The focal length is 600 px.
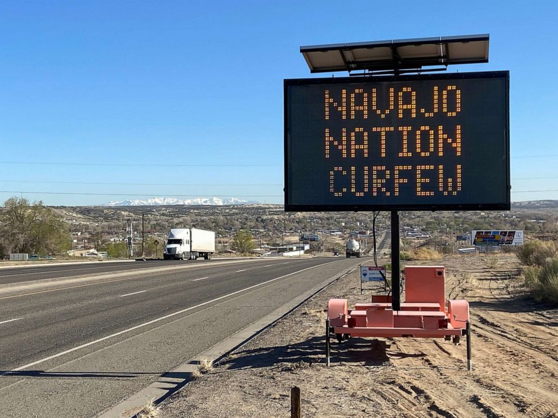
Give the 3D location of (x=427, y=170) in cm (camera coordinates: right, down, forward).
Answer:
(226, -59, 915)

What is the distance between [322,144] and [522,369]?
4.38 meters

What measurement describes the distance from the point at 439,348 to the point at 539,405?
3477 mm

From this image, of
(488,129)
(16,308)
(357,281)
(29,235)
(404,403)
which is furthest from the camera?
(29,235)

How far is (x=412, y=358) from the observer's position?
9.09 metres

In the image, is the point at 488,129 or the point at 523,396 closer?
the point at 523,396

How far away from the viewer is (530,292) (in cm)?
1764

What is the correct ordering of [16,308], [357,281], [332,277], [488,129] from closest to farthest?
1. [488,129]
2. [16,308]
3. [357,281]
4. [332,277]

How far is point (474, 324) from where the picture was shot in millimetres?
12461

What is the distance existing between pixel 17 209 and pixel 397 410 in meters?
75.5

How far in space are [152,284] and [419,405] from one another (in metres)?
22.9

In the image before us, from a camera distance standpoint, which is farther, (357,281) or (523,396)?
(357,281)

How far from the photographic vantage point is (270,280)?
31344mm

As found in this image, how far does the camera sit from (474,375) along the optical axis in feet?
26.0

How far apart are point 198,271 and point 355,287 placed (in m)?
17.8

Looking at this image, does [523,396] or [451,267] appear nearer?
[523,396]

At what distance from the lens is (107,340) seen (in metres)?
12.5

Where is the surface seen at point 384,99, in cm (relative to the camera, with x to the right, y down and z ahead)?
(164, -170, 931)

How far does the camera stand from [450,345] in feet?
33.4

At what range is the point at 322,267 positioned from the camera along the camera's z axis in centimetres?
4650

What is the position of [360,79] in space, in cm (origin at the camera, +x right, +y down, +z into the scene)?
(127, -203, 938)

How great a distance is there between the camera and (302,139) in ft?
31.3

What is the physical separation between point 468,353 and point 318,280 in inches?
910
